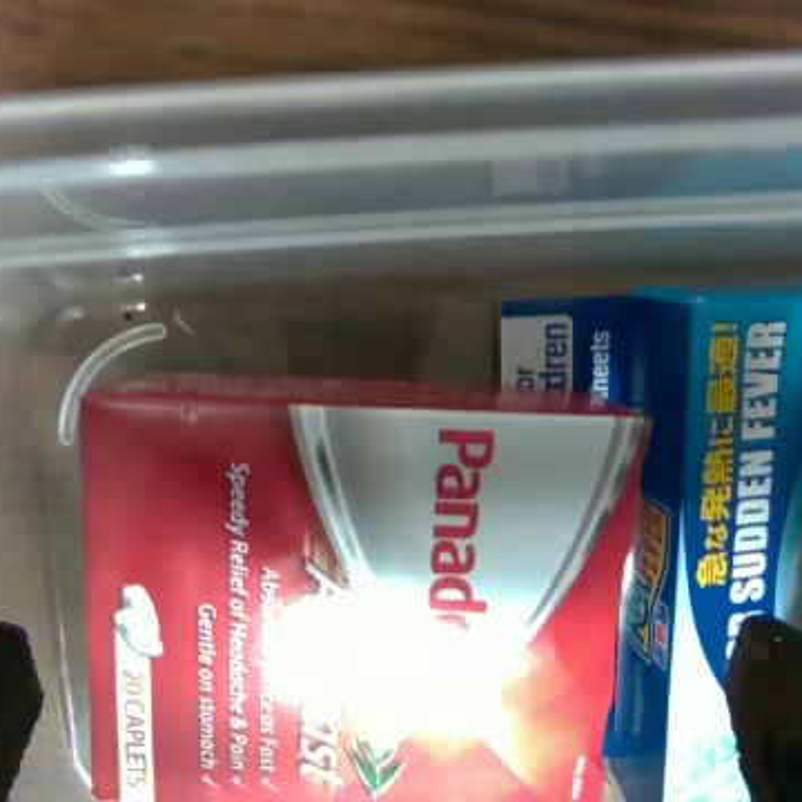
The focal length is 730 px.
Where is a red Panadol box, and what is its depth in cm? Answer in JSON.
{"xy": [362, 533], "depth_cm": 11.1}
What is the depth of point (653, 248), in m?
0.143
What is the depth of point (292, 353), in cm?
14.5
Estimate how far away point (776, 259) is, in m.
0.144
